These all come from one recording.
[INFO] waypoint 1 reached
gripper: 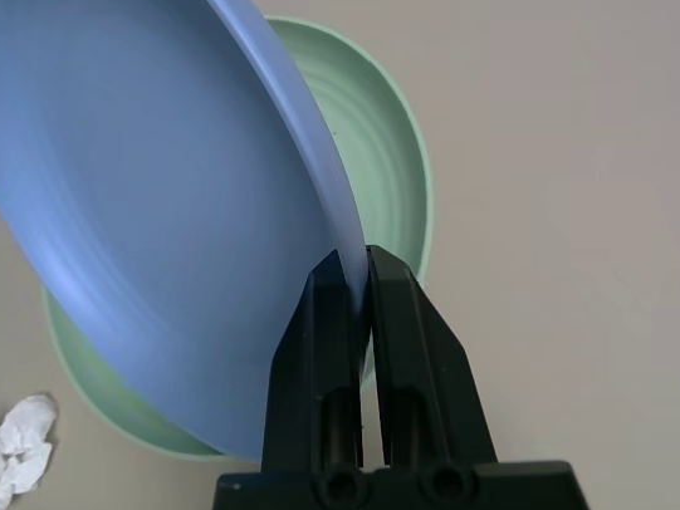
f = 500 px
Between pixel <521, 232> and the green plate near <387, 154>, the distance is 6.3 centimetres.
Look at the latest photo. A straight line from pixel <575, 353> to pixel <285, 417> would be 14.3 centimetres long.
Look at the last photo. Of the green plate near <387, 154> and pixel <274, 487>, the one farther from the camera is the green plate near <387, 154>.
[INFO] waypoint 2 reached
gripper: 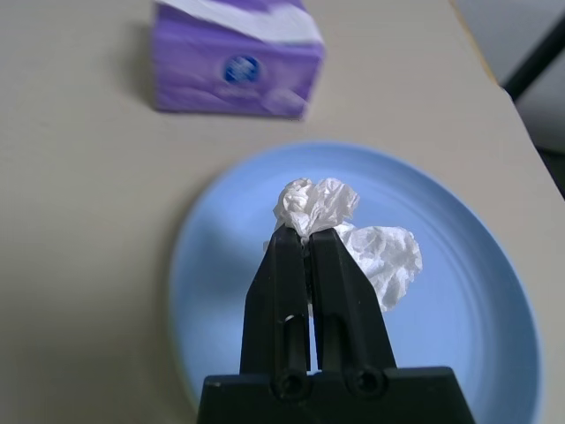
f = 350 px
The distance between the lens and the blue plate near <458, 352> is 20.3 centimetres.
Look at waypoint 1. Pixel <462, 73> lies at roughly 21.7 centimetres from the camera.
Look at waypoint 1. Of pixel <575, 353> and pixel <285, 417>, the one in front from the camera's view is pixel <285, 417>.
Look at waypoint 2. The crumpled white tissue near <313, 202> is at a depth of 12.8 centimetres.
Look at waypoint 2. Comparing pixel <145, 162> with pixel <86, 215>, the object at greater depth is pixel <145, 162>.
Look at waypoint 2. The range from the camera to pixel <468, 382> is 19.3 centimetres.
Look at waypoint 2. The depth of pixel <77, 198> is 19.5 centimetres.
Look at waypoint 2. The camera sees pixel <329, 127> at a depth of 30.0 centimetres.
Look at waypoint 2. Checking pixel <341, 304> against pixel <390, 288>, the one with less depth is pixel <341, 304>.
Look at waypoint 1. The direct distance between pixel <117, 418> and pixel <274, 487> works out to 17.8 centimetres.
